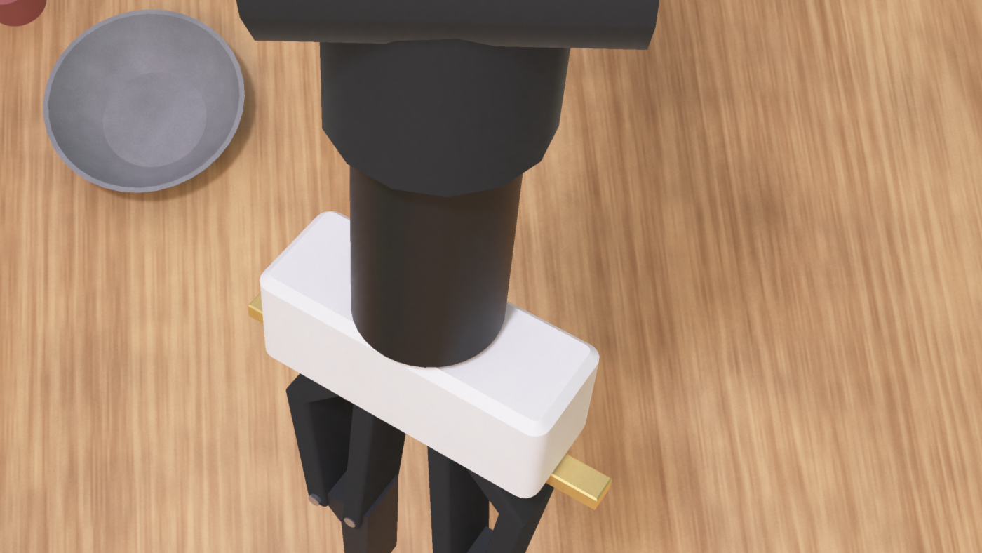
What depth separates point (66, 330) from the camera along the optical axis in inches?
32.92

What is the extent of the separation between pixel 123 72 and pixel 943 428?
52.2cm

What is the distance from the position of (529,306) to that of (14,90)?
1.115ft

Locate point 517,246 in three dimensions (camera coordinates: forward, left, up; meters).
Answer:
(0.851, -0.015, 0.017)

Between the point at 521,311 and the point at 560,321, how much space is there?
42.6 cm

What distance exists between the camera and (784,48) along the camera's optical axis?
89.0 cm

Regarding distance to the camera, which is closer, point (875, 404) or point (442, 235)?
point (442, 235)

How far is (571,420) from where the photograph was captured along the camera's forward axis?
409mm

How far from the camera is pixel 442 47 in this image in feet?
0.971

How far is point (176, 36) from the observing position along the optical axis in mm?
873

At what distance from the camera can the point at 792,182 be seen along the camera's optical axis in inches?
33.96

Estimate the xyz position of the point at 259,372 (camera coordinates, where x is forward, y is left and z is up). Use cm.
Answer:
(82.7, 13.1, -5.5)

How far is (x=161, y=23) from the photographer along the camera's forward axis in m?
0.869

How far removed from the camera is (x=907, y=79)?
0.883 meters

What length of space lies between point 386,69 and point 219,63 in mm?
585

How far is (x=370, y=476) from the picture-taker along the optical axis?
0.474m

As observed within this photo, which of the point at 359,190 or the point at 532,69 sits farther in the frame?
the point at 359,190

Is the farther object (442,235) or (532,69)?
(442,235)

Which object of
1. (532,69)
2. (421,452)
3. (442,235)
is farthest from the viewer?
(421,452)

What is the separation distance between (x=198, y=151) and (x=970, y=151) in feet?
1.506

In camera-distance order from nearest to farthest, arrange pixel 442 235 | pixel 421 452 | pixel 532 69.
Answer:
pixel 532 69, pixel 442 235, pixel 421 452

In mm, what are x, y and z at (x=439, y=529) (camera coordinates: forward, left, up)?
(464, 16, -81)

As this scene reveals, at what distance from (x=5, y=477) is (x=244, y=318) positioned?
157 millimetres
